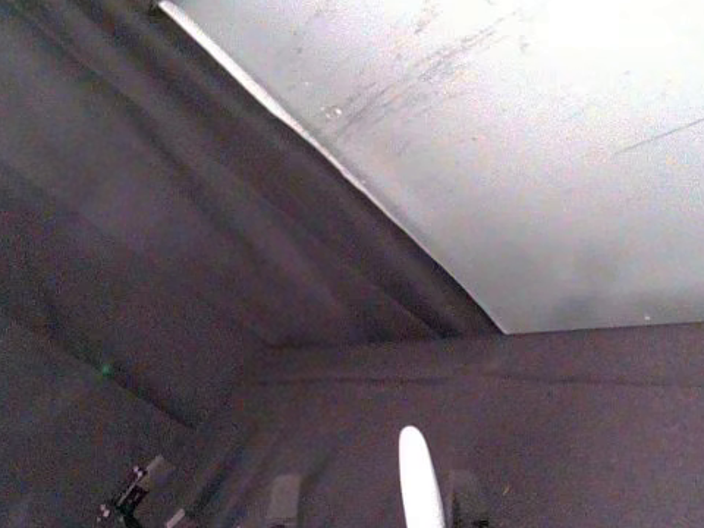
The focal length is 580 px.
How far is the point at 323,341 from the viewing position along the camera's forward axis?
3.385 feet

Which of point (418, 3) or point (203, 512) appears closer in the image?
point (418, 3)

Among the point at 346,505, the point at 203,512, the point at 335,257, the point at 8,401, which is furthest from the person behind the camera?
the point at 335,257

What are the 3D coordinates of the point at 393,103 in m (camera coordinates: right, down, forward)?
(0.056, -0.217, 0.791)

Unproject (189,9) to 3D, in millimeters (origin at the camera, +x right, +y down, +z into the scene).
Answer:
(-241, -378, 860)

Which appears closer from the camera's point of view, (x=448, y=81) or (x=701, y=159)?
(x=701, y=159)

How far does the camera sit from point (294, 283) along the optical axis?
99.9cm

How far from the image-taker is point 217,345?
983mm

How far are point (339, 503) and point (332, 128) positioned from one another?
1.943 feet

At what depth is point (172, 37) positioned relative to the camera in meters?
0.872

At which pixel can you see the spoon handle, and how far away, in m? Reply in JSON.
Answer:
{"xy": [421, 518], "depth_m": 0.170}

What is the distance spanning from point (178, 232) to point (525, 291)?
1.896 ft

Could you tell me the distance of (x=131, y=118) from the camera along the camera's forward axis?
891 mm

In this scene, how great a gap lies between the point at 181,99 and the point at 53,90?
0.186 meters

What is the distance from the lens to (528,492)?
34.5cm

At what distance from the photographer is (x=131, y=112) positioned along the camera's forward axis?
2.921 ft

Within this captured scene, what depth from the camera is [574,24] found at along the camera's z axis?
573 millimetres

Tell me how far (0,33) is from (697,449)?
0.966 meters
